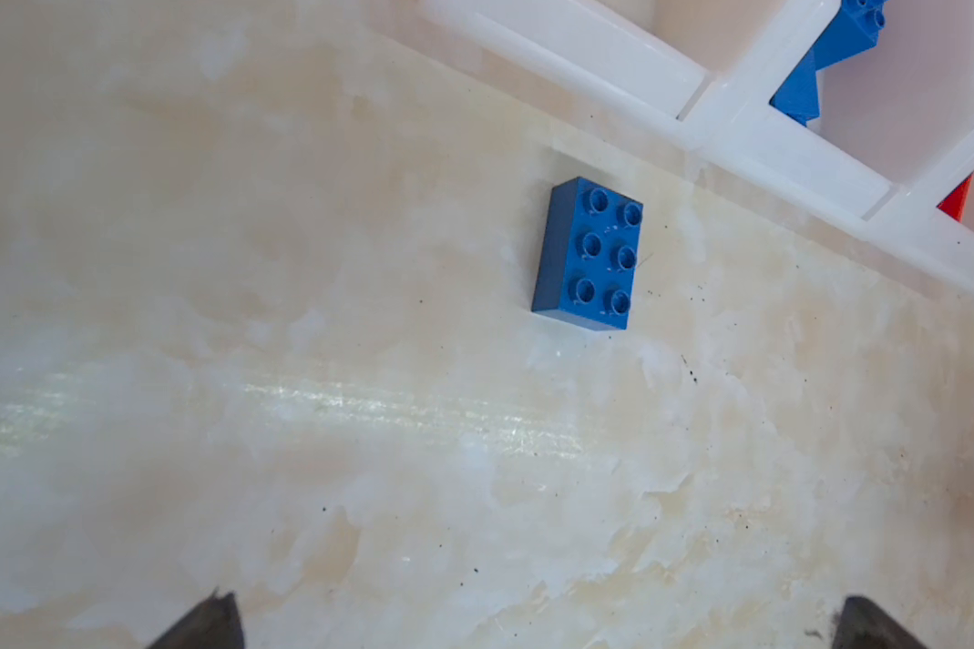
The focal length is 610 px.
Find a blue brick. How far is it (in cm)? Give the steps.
Pixel: (588, 263)
Edge pixels: (578, 324), (602, 186)
Apparent size = √((602 - 578)² + (324 - 186)²) = 140 px
Real size ≈ 4.9 cm
Distance = focal length × real size / apparent size = 610 × 4.9 / 140 = 21.4 cm
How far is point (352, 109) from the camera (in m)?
0.20
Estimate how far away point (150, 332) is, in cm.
17.0
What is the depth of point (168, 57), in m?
0.18
